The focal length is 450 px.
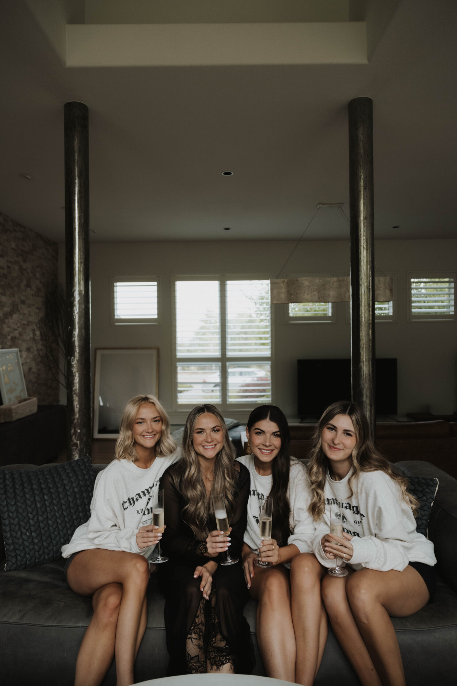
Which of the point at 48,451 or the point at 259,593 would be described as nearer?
the point at 259,593

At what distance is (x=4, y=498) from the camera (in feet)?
6.81

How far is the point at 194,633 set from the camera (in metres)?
1.65

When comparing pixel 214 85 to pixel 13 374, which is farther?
pixel 13 374

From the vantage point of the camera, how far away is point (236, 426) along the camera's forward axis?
5.05 metres

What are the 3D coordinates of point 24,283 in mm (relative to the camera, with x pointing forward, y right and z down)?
(5988, -2698, -785)

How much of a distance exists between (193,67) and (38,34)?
82 centimetres

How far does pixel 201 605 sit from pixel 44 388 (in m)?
5.61

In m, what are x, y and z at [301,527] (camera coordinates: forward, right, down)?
(1.93, 0.31, 0.79)

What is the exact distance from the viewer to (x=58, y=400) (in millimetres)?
7164

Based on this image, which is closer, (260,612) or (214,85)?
(260,612)

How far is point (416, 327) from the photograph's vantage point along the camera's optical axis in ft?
23.8

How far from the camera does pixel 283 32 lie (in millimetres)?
2551

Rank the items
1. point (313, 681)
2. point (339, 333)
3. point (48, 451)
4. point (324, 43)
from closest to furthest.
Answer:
point (313, 681) → point (324, 43) → point (48, 451) → point (339, 333)

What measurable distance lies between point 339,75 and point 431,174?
2.22m

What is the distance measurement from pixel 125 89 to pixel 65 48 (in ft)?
1.26

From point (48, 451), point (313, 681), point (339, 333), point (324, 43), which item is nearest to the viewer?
point (313, 681)

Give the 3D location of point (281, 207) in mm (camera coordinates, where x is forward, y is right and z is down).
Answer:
(5430, 633, -1628)

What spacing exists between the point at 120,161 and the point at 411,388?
219 inches

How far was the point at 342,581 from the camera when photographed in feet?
5.58

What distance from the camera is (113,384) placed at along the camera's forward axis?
22.9 feet

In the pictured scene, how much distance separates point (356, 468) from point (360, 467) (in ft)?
0.07

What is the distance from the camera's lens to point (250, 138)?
356 cm
